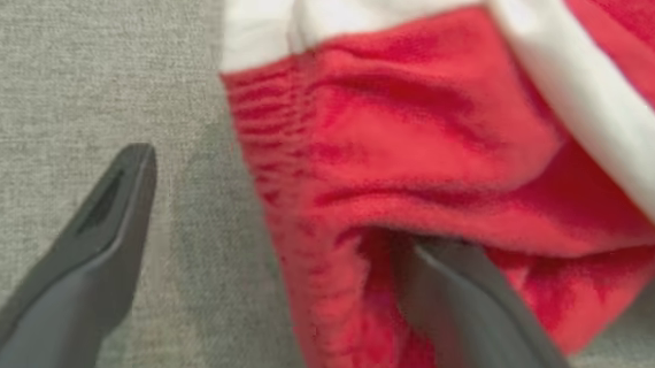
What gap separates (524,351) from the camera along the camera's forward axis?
7.3 cm

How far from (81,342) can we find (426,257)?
0.163ft

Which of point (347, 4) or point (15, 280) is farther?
point (15, 280)

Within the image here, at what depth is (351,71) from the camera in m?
0.079

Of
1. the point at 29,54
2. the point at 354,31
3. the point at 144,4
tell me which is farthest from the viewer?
the point at 144,4

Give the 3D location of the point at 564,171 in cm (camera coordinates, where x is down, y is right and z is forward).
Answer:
(-0.2, 4.1, 10.4)

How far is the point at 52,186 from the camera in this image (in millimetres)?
120

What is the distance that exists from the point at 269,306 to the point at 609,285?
0.068 m

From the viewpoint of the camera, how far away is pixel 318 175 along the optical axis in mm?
80

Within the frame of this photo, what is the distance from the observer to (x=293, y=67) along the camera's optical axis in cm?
8.2

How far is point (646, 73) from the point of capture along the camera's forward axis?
0.333ft

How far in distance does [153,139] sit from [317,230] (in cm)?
7.1

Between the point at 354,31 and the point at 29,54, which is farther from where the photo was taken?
the point at 29,54

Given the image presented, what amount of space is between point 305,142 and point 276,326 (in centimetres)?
5.6

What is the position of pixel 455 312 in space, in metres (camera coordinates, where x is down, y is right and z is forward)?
(0.017, 0.017, 0.080)

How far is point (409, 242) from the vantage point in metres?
0.090

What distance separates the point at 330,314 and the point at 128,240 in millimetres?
33

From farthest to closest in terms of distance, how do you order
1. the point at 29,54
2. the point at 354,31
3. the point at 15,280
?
1. the point at 29,54
2. the point at 15,280
3. the point at 354,31

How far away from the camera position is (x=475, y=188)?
0.290 ft

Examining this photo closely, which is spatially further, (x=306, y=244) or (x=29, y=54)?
(x=29, y=54)

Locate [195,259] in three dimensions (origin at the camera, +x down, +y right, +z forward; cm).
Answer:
(1.7, -2.9, 12.3)

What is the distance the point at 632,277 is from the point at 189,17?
129 mm

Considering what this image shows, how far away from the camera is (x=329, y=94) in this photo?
8.0 cm
